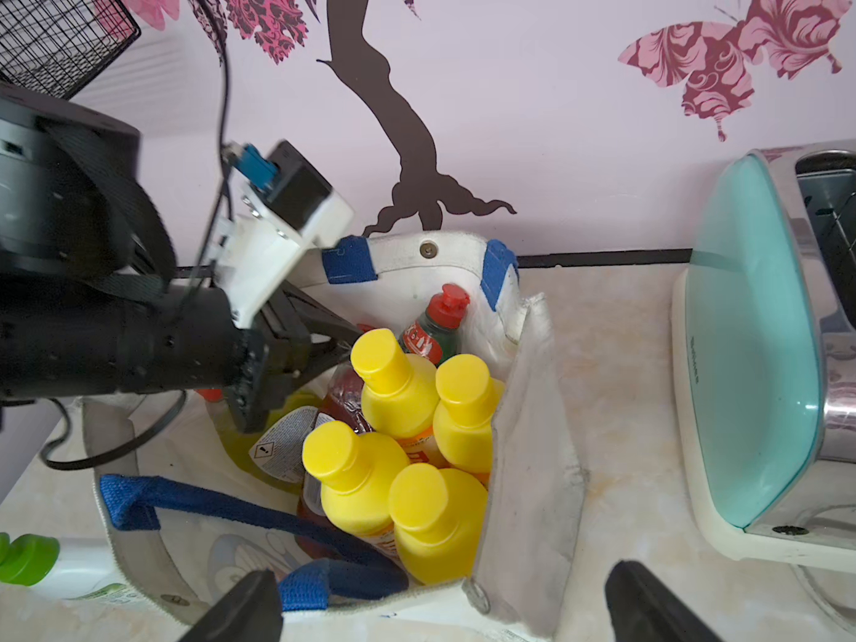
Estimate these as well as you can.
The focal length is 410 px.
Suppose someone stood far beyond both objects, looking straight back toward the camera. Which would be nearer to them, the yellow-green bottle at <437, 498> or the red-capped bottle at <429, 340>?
the red-capped bottle
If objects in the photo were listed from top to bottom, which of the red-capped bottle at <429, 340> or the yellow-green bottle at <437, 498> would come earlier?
the red-capped bottle
